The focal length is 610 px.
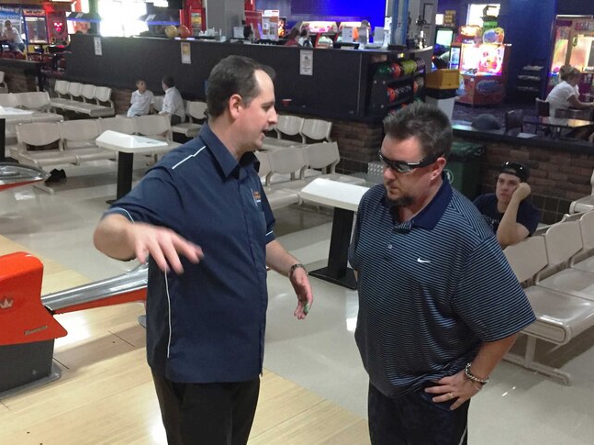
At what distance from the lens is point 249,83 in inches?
68.8

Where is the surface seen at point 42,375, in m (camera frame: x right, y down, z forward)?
(-1.42, 0.86, 3.44)

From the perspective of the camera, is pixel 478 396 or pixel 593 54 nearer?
pixel 478 396

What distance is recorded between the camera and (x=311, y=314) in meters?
4.52

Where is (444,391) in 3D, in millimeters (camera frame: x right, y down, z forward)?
(444, 508, 1828)

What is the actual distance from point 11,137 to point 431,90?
288 inches

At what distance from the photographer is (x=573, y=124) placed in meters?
7.18

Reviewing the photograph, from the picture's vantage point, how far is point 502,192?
145 inches

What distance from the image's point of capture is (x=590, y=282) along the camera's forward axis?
4.12m

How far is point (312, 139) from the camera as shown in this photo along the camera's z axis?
821cm

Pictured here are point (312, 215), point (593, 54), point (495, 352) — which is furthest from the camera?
point (593, 54)

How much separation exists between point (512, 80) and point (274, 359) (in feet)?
47.1

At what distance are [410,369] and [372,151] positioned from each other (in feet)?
19.8

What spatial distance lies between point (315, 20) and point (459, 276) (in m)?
18.2

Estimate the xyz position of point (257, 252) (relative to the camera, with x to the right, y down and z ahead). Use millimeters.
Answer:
(-118, 90, 1829)

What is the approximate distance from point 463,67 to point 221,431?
1602 cm

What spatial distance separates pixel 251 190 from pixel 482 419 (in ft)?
6.98

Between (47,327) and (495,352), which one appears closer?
(495,352)

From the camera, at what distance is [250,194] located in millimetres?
1858

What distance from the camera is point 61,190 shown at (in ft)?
25.3

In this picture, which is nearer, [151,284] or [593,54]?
[151,284]

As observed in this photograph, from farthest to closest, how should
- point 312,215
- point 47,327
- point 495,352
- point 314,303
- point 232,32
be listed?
point 232,32 → point 312,215 → point 314,303 → point 47,327 → point 495,352

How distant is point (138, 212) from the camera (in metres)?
1.64
